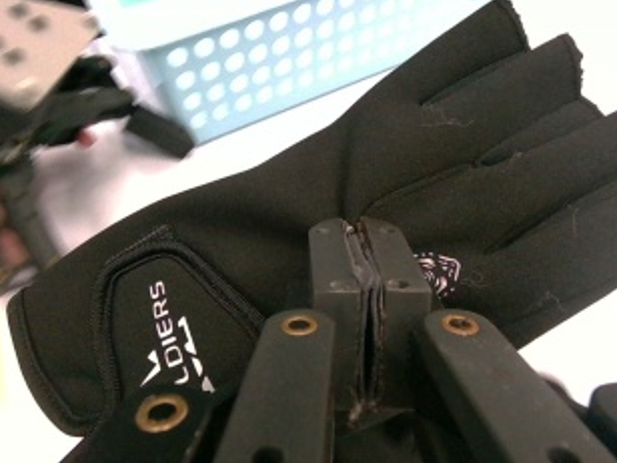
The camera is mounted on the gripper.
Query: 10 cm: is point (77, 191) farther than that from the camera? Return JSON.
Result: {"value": true}
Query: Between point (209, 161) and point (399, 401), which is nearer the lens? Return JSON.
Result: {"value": "point (399, 401)"}
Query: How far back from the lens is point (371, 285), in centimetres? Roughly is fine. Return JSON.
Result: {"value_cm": 8}
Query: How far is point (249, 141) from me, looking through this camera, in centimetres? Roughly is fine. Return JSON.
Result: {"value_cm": 29}
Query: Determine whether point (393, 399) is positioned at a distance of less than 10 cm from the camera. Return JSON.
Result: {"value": true}
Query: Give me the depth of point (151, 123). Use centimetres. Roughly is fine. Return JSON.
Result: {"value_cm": 26}
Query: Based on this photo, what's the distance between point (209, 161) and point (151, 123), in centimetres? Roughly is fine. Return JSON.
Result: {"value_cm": 4}
